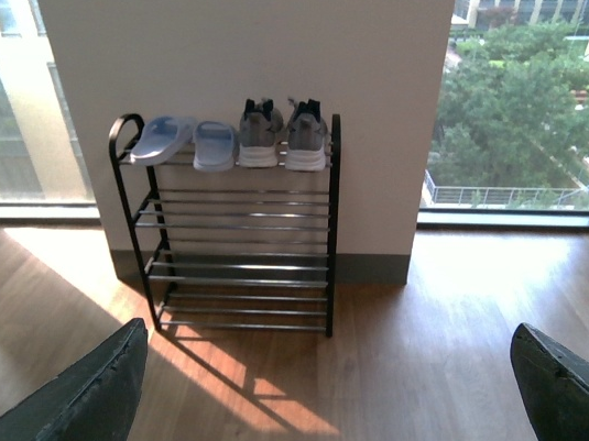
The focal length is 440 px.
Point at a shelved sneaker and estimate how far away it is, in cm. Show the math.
Location: (261, 121)
Edges: (261, 101), (261, 167)
Size in pixels = 167 - 101 = 66 px
Real size ≈ 14.2 cm
Distance = focal length * real size / size in pixels = 440 * 14.2 / 66 = 94.7 cm
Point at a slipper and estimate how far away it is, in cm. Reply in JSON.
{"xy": [165, 134], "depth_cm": 95.2}
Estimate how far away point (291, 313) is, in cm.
118.9
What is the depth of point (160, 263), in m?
1.26
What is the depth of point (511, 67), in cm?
141.3
